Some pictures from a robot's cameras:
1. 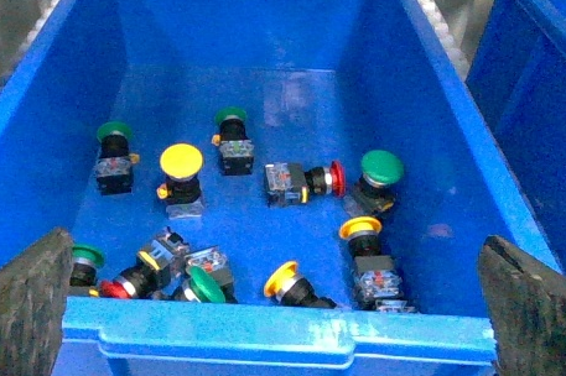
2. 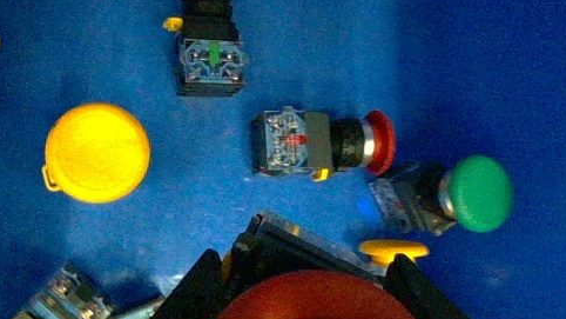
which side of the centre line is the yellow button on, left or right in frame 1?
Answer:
left
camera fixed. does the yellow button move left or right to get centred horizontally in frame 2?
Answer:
right
